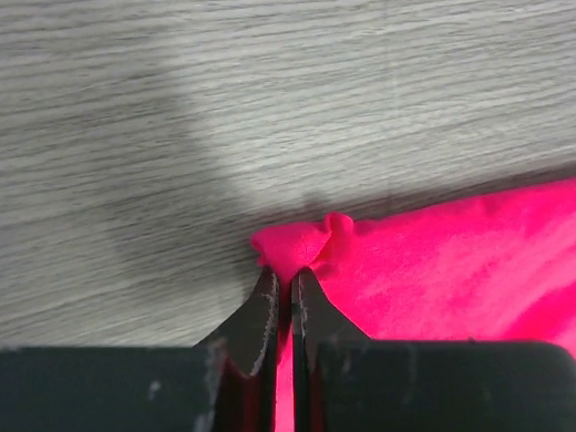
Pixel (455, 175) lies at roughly 17 centimetres from the camera.
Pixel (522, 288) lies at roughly 19 centimetres from the camera.
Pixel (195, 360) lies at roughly 3 centimetres from the camera.
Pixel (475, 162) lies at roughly 17 centimetres from the camera.
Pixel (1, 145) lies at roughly 11 centimetres from the camera.
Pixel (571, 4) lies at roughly 16 centimetres from the camera.
